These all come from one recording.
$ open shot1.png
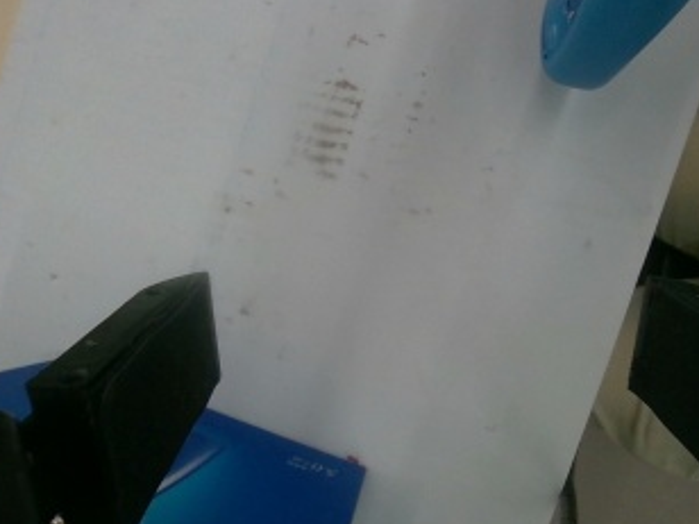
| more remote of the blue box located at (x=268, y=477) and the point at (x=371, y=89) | point at (x=371, y=89) |
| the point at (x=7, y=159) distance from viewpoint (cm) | 39.7 |
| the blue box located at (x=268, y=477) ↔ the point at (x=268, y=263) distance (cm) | 14.6 |
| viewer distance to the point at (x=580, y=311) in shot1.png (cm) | 33.4 |
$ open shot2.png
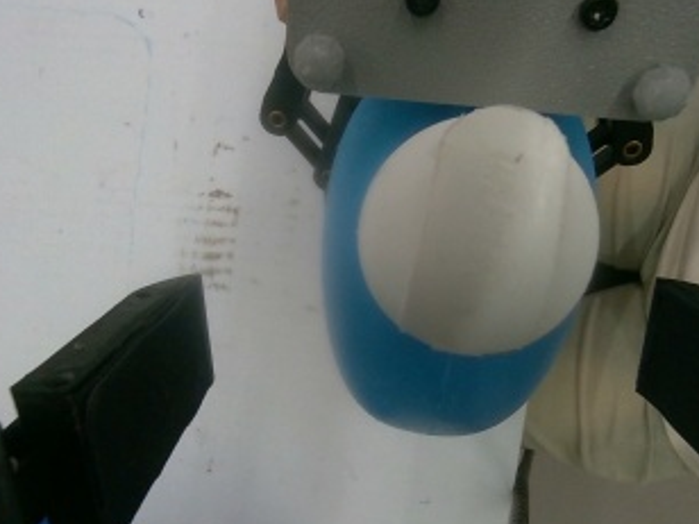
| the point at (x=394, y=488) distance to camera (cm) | 35.4 |
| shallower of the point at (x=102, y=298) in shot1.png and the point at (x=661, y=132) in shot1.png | point at (x=661, y=132) in shot1.png |
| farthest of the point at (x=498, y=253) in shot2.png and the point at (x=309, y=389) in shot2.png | point at (x=309, y=389) in shot2.png |
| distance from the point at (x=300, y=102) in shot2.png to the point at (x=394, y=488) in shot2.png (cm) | 30.6 |
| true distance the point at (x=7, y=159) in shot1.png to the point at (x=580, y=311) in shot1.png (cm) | 44.8 |
